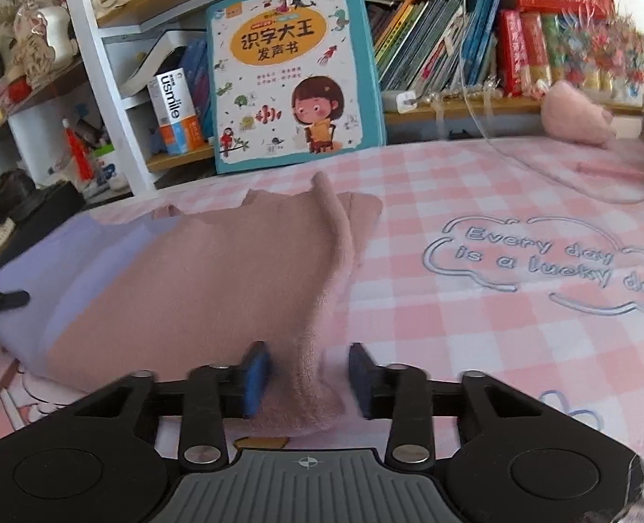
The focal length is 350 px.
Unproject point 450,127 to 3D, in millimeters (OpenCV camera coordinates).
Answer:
(177, -184, 441)

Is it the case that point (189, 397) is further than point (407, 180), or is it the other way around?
point (407, 180)

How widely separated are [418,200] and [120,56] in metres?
0.609

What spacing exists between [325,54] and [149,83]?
0.964ft

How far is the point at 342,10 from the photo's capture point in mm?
392

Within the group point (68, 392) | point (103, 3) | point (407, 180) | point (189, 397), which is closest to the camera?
point (189, 397)

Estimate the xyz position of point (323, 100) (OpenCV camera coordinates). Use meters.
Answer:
(0.004, -0.212, 0.434)

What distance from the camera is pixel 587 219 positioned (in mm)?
223

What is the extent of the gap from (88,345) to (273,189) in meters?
0.283

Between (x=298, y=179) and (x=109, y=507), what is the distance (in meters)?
0.398

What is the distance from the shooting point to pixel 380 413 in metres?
0.092

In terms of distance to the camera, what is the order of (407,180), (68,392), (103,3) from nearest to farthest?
(68,392) → (407,180) → (103,3)

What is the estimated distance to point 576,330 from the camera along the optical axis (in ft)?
0.487

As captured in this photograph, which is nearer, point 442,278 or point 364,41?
point 442,278

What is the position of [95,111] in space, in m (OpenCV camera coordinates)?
(-0.636, -0.431, 0.788)

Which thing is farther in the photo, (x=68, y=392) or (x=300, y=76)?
(x=300, y=76)

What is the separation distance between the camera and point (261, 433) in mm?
117

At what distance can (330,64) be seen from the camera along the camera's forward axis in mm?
419

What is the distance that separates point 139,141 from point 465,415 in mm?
641

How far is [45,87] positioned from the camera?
0.537 meters

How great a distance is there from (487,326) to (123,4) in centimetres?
64.0

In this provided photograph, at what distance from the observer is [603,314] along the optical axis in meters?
0.149

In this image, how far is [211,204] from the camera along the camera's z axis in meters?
0.416
